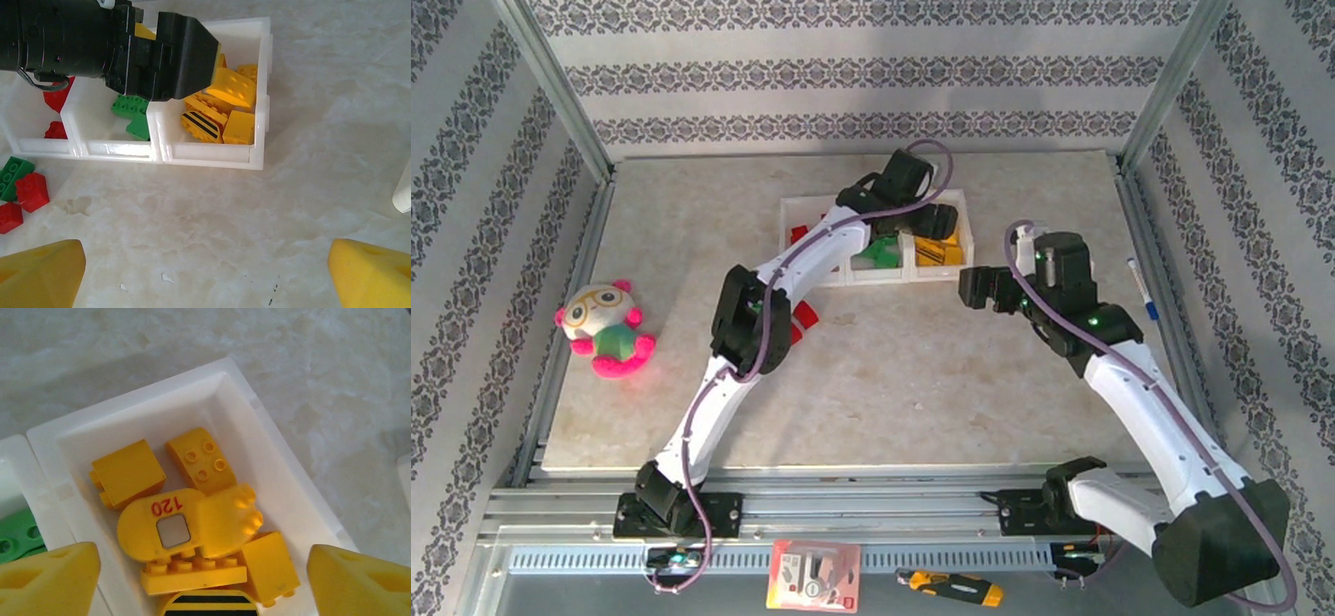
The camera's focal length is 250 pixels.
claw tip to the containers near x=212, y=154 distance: 20 centimeters
